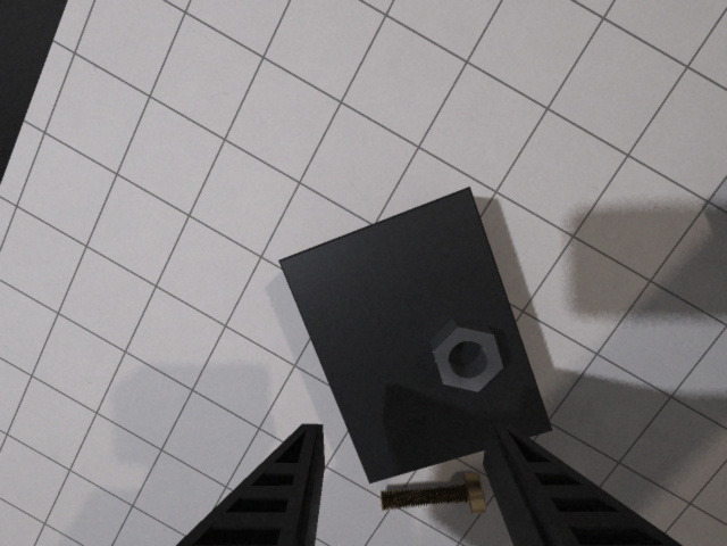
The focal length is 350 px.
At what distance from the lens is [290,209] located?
15.0 cm

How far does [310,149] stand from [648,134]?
131 mm

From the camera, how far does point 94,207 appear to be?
0.512 ft

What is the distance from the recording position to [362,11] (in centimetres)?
13.7

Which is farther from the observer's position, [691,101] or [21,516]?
[21,516]

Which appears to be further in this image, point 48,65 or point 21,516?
point 21,516

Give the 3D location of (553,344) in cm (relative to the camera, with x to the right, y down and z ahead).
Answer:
(8.0, 3.0, 14.9)

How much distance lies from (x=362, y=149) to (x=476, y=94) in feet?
0.160

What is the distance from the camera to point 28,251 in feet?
0.530

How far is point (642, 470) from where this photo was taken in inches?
6.07

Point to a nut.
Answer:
[473,370]

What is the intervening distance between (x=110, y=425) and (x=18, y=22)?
152.1 centimetres

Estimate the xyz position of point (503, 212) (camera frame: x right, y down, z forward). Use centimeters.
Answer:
(5.7, -2.5, 14.3)

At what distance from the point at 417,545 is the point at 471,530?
2.7 centimetres

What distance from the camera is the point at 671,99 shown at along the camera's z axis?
0.133m

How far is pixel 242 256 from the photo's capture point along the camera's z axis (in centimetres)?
15.4

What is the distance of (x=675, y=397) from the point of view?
149 mm

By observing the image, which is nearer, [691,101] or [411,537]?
[691,101]

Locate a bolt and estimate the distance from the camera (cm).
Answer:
(439,495), 15.2 cm

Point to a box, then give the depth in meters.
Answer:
[391,325], 0.121 meters
